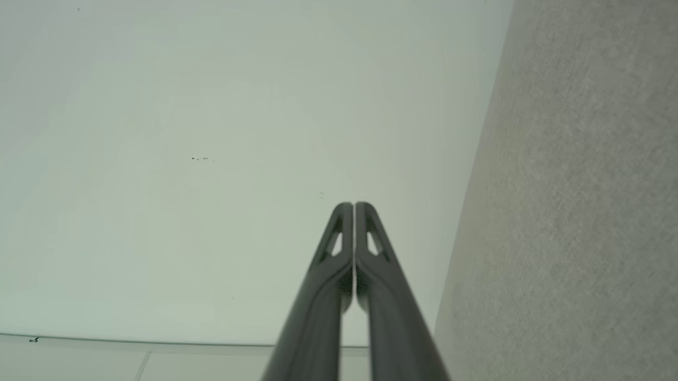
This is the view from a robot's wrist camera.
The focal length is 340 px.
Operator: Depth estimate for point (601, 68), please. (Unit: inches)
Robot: About 7.3 inches.
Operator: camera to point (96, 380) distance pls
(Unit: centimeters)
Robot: It's roughly 89.0 centimeters from the lens.
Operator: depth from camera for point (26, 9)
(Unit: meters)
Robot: 0.552 meters.
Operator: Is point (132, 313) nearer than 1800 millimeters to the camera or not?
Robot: yes
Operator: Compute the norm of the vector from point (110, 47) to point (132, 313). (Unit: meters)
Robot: About 0.812 meters apart.
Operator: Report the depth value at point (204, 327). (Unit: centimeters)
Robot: Point (204, 327) sits about 104.7 centimeters away.
